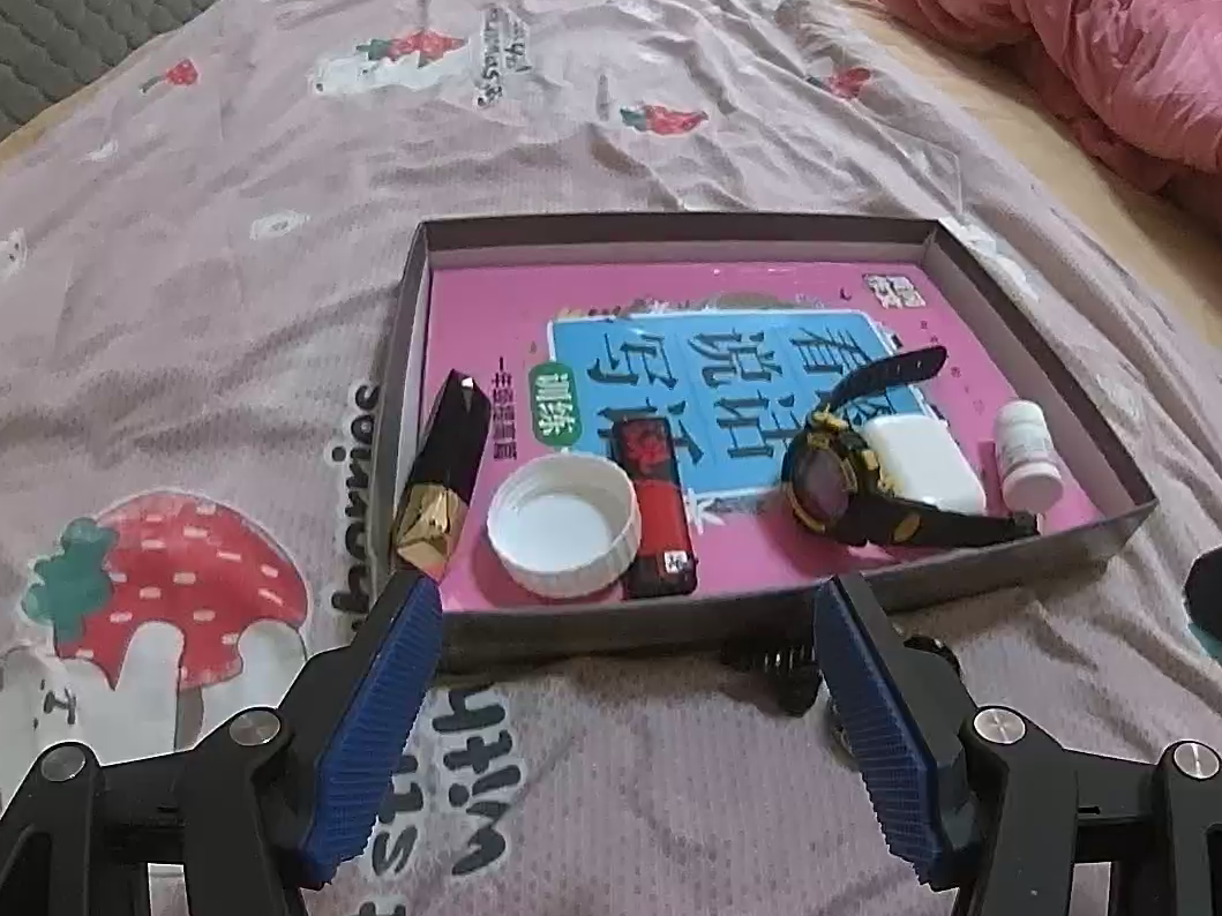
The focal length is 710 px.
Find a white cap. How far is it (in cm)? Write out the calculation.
Location: (565, 516)
Edges: (491, 544), (638, 507)
Size in pixels = sqrt((638 - 491)^2 + (544 - 507)^2) = 152 px
Physical size ≈ 5.1 cm
Distance = focal length * physical size / size in pixels = 710 * 5.1 / 152 = 23.8 cm
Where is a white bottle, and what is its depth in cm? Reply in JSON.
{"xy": [1021, 433], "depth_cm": 27.4}
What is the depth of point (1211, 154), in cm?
48.6
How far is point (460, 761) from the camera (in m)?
0.190
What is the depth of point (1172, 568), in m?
0.260
